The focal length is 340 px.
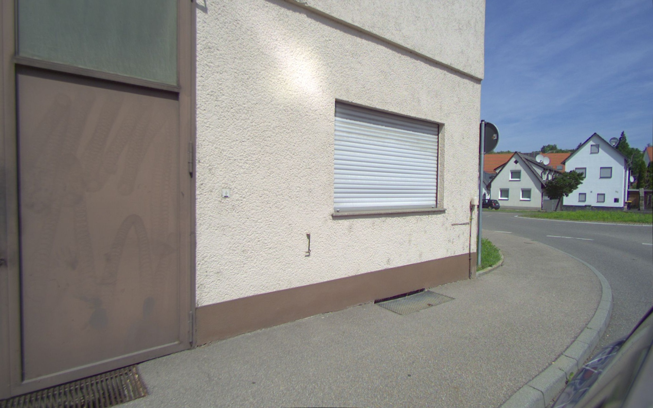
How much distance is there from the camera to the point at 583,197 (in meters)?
40.8

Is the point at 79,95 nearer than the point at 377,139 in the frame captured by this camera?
Yes

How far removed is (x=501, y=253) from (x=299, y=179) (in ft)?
21.4

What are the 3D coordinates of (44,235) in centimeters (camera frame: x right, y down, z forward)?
(-187, 23, 228)

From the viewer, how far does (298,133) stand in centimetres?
356

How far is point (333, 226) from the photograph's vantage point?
151 inches

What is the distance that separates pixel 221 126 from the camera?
305cm

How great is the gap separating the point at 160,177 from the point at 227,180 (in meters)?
0.57

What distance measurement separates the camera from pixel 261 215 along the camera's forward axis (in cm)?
332

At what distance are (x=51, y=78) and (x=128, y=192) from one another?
862 mm

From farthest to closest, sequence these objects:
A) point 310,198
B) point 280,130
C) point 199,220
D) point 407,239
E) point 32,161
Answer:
point 407,239 → point 310,198 → point 280,130 → point 199,220 → point 32,161

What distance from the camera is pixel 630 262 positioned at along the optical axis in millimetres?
8351

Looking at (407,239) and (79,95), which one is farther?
(407,239)

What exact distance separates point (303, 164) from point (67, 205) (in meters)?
2.06

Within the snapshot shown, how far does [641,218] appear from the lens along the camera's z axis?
18769 millimetres

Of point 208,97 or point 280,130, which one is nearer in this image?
point 208,97

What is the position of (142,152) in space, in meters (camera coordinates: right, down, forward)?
(-1.41, -0.36, 2.64)

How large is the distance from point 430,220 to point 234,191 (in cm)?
306

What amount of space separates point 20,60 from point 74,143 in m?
0.56

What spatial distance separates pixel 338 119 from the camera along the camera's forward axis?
13.2ft

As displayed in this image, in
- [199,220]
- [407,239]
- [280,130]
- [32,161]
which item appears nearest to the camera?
[32,161]

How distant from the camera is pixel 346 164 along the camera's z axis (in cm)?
409

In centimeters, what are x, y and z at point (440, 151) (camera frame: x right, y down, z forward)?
(184, -73, 525)
